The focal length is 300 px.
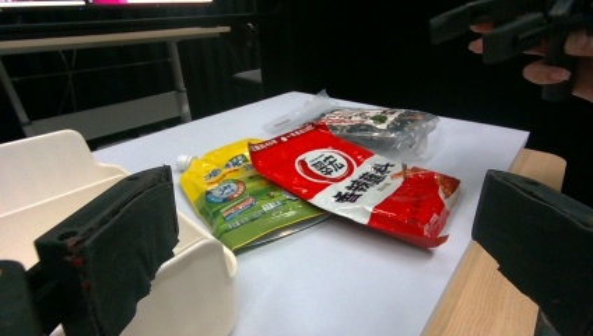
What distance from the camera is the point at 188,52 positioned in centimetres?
225.6

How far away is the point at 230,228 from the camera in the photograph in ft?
0.873

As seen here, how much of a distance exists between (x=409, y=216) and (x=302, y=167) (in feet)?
0.418

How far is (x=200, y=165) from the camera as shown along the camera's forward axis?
383 mm

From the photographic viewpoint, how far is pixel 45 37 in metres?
1.092

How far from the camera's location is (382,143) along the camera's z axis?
0.407 m

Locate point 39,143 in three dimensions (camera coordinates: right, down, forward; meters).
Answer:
(-0.228, -0.022, 0.267)

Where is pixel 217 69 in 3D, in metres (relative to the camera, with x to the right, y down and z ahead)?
(-0.653, -0.816, 2.496)

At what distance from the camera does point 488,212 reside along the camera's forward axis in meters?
0.085

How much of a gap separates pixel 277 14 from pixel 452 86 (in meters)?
0.845

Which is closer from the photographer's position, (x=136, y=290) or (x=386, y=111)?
(x=136, y=290)

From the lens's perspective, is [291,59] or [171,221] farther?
[291,59]

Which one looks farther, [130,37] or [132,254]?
[130,37]

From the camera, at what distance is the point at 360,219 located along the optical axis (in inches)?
10.89

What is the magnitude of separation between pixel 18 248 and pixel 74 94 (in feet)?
6.042

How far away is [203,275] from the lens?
0.151 meters

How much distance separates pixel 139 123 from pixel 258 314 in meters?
1.865
